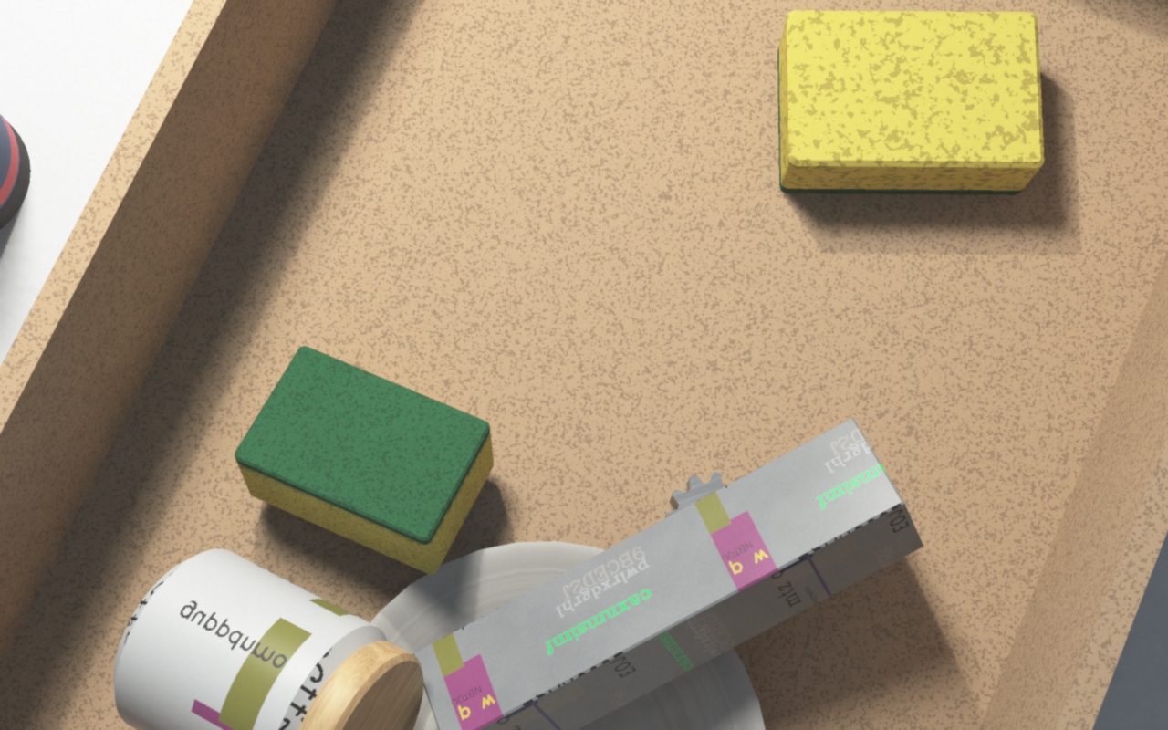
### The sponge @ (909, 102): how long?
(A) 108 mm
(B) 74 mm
A

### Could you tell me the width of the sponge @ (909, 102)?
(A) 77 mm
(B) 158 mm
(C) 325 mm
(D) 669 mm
A

